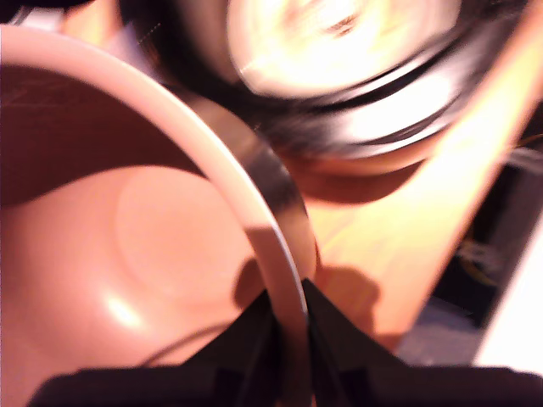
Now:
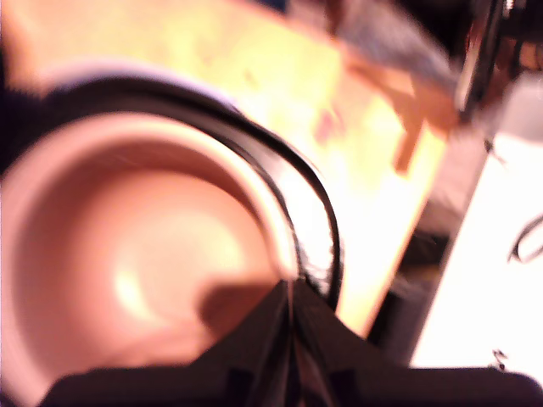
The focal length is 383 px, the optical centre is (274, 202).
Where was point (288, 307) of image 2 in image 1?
on the gripper
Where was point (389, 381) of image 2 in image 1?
on the gripper
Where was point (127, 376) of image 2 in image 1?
on the gripper
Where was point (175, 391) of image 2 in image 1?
on the gripper
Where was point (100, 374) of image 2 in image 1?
on the gripper
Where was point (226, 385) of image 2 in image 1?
on the gripper
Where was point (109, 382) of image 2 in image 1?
on the gripper
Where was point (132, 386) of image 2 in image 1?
on the gripper
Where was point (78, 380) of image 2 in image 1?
on the gripper
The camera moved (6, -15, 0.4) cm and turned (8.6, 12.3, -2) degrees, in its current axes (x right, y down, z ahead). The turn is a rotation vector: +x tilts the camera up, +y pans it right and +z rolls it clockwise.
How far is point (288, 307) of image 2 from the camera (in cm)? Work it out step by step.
Same point in image 1: it moves with the camera, so can't triangulate
Depth by eye ≈ 11.7 cm
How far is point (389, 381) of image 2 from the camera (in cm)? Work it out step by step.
Same point in image 1: it moves with the camera, so can't triangulate
Depth by eye ≈ 5.5 cm
